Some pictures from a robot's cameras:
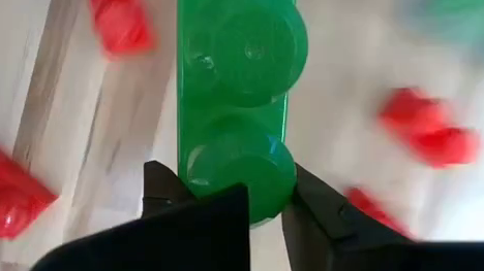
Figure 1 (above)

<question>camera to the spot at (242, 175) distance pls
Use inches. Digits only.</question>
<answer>3.3</answer>
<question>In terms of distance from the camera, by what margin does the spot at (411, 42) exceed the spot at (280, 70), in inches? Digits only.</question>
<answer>6.9</answer>
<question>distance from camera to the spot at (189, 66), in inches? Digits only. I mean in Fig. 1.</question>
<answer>3.4</answer>
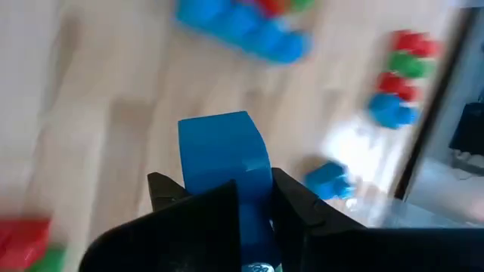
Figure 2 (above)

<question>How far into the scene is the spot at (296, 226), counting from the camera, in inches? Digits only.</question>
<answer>2.6</answer>
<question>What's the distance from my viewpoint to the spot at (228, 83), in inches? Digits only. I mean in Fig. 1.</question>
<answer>3.2</answer>
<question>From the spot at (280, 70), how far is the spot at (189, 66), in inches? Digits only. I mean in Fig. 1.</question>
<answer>1.0</answer>
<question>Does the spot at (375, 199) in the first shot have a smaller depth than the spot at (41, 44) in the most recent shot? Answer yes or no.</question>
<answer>No</answer>
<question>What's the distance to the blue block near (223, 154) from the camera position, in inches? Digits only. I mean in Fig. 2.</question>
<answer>3.6</answer>
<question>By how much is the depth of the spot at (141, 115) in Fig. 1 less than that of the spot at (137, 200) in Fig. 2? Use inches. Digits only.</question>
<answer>1.6</answer>
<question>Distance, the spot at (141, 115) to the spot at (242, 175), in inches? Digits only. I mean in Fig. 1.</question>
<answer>6.7</answer>
